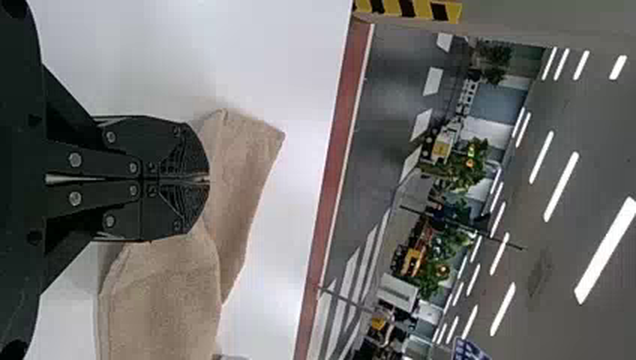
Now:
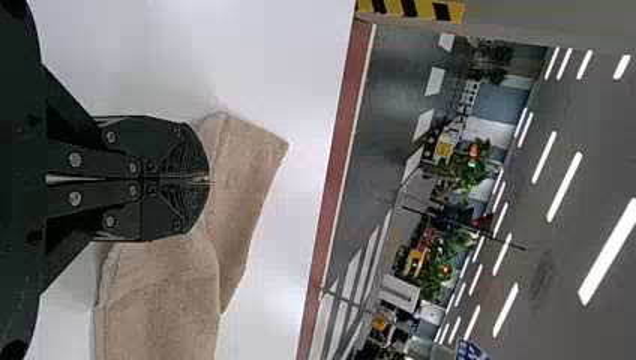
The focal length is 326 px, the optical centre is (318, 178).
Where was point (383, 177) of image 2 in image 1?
[381, 177]
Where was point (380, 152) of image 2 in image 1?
[378, 151]
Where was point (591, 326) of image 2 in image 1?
[587, 324]
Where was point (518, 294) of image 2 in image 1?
[515, 294]
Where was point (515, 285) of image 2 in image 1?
[512, 285]
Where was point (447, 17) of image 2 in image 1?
[445, 17]
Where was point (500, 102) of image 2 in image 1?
[498, 102]
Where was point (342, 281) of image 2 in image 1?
[340, 280]
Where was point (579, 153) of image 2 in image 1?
[576, 153]
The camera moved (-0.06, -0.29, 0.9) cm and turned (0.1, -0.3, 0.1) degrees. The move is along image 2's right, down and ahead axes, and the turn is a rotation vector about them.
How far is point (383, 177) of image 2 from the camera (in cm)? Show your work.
Match in image 1: (381, 177)
Lens distortion: small
Corrected for the turn = (381, 177) rotated by (-0.1, 0.3, -0.1) degrees = (383, 177)
Parallax in x = 383 − 383 = 0 px, too small to triangulate
Depth by eye ≈ 519.5 cm
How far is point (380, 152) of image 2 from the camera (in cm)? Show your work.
Match in image 1: (378, 151)
Lens distortion: small
Corrected for the turn = (378, 151) rotated by (-0.1, 0.3, -0.1) degrees = (380, 151)
Parallax in y = 151 − 152 = -1 px, too small to triangulate
Depth by eye ≈ 451.9 cm
